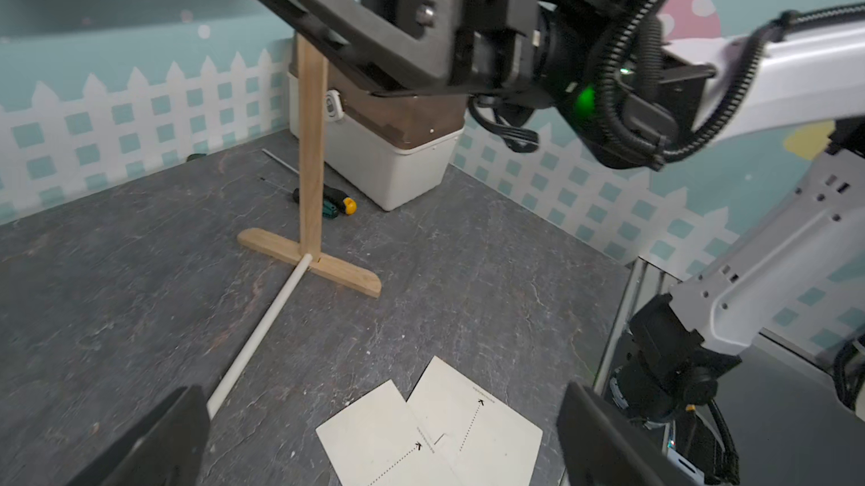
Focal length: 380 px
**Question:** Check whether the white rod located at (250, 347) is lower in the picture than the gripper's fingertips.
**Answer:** No.

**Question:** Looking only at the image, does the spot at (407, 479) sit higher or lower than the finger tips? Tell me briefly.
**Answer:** The spot at (407, 479) is lower in the image.

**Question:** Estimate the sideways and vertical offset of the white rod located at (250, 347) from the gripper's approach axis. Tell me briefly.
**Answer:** It's 5.7 inches to the left and 9.8 inches down.

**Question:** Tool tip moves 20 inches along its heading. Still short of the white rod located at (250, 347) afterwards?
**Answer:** no

